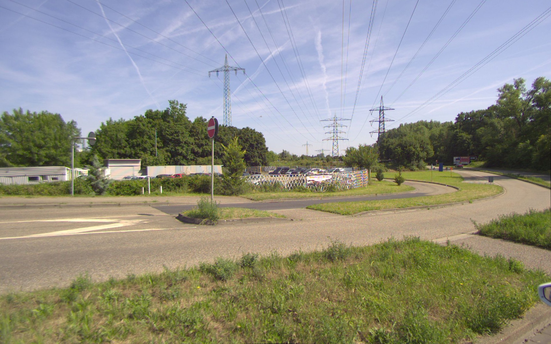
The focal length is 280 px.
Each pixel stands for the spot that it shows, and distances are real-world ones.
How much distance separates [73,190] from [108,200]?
3.83 metres

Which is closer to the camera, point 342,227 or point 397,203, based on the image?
point 342,227

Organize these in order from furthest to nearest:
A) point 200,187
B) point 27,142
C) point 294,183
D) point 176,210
point 27,142 > point 294,183 > point 200,187 > point 176,210

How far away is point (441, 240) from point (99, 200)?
41.1 ft

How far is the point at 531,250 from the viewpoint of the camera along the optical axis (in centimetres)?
602

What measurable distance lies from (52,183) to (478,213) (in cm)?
2036

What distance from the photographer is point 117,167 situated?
51.0 metres

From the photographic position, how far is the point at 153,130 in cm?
7409

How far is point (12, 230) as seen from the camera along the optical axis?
6.04 metres

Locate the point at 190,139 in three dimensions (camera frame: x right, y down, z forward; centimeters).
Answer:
(-2409, -911, 7824)

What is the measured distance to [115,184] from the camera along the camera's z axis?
64.0 ft

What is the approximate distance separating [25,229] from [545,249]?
11.4m

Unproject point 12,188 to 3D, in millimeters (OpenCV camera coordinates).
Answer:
(-12817, 678, 13657)

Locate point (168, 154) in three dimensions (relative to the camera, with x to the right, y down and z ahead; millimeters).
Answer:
(-29068, -4980, 75407)

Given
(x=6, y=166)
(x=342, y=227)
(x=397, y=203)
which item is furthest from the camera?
(x=6, y=166)

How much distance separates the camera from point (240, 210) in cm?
942

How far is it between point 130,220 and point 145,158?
5269 cm

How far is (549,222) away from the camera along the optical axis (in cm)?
781

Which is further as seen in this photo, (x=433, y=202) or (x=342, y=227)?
(x=433, y=202)

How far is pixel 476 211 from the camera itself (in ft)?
40.3

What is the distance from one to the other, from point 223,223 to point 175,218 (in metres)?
1.55

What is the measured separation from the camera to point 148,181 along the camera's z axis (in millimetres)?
19247

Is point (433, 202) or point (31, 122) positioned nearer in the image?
point (433, 202)
